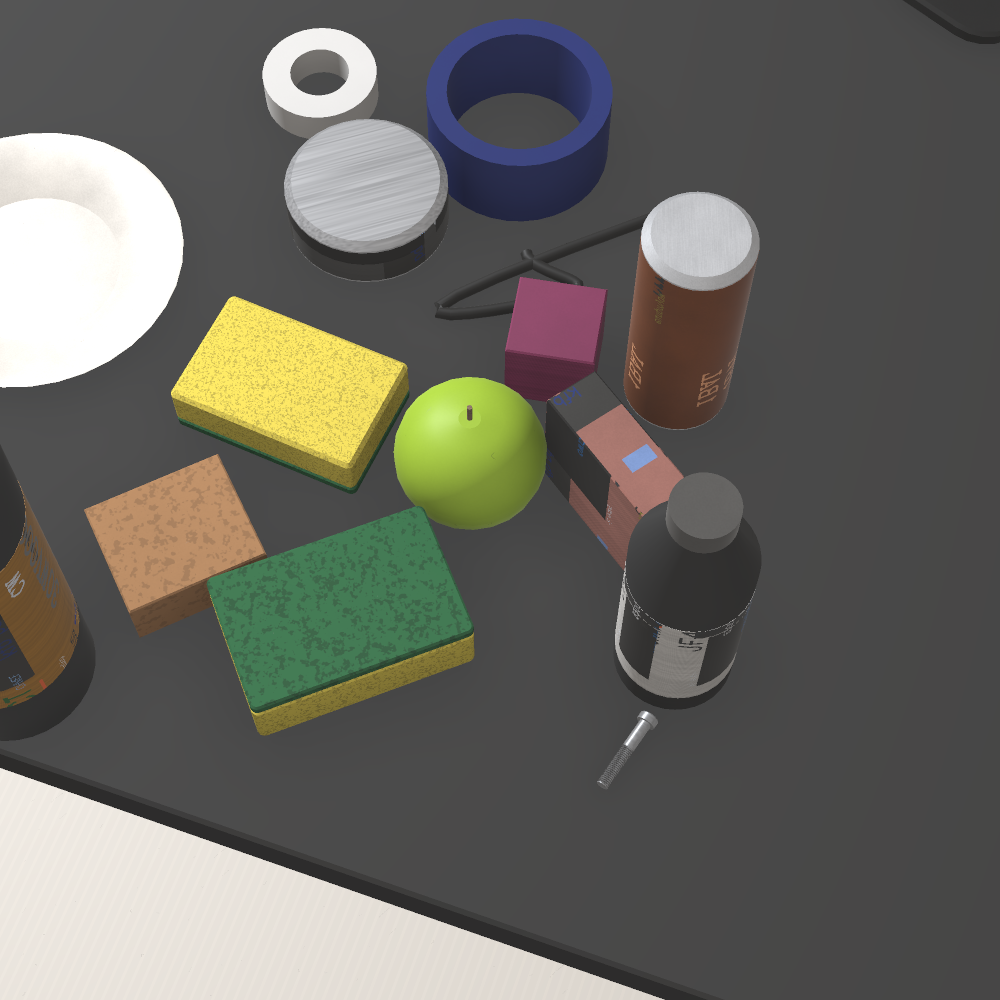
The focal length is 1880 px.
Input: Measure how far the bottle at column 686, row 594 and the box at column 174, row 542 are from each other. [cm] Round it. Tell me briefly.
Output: Around 25 centimetres, point to point.
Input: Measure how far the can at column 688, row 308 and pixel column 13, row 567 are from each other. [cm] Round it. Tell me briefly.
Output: Around 31 centimetres, point to point.
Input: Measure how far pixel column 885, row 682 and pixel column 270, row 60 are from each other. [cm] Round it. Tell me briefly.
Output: Around 47 centimetres, point to point.
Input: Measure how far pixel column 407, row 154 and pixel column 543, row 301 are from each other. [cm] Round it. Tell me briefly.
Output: Around 12 centimetres, point to point.
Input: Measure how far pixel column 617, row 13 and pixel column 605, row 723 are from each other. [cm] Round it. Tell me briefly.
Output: Around 43 centimetres, point to point.
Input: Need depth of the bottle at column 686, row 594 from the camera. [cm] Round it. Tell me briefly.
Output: The camera is 77 centimetres from the bottle at column 686, row 594.
